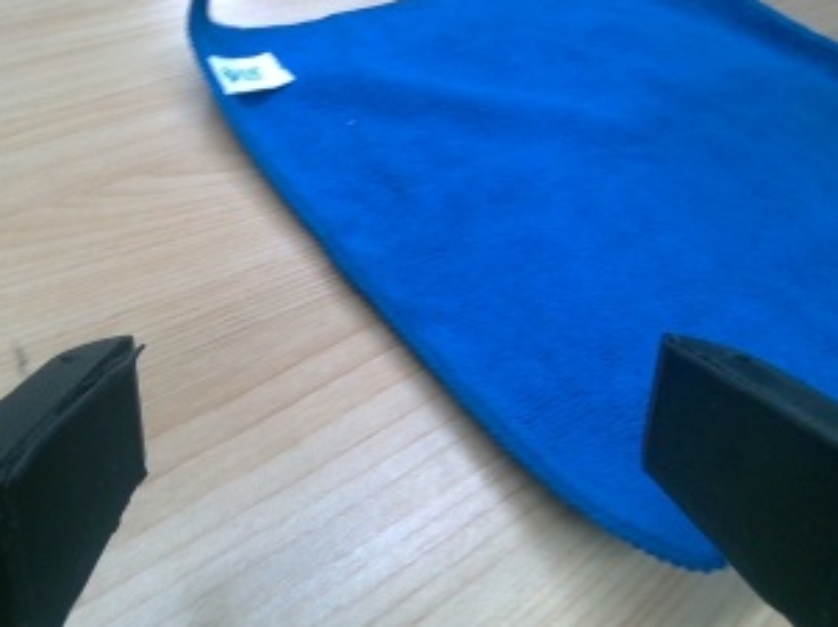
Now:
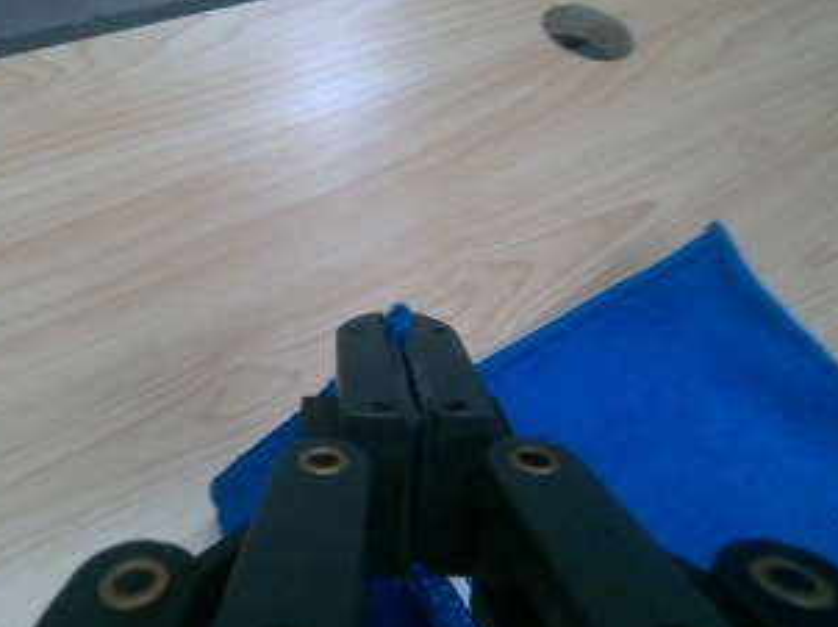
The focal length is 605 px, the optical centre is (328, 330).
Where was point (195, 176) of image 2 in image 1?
out of view
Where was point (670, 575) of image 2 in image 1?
on the gripper
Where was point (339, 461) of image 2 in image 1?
on the gripper
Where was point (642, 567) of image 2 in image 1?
on the gripper
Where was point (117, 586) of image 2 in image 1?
on the gripper
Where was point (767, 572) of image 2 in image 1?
on the gripper
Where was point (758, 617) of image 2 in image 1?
on the gripper
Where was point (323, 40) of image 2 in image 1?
out of view
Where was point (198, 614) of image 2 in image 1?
on the gripper
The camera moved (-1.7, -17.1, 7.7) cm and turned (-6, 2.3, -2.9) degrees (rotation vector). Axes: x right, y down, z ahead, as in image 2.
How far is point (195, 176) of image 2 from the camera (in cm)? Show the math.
Match in image 1: out of view, so can't triangulate
Estimated depth ≈ 22.8 cm
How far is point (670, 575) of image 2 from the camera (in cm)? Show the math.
Match in image 1: it moves with the camera, so can't triangulate
Estimated depth ≈ 5.4 cm
